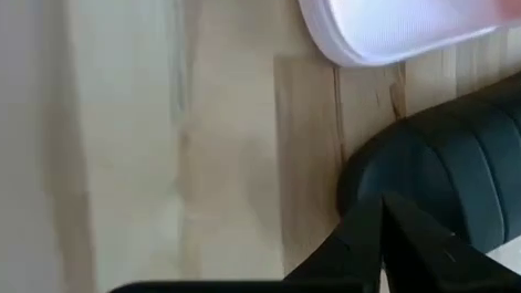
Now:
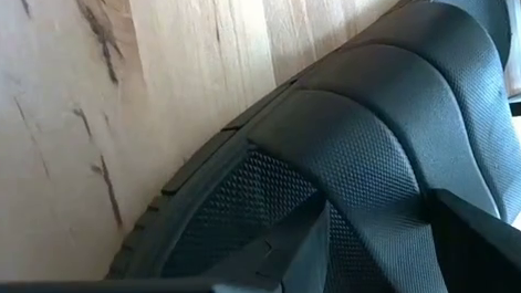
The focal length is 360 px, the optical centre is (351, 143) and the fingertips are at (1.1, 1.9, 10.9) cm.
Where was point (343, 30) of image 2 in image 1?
[496, 75]
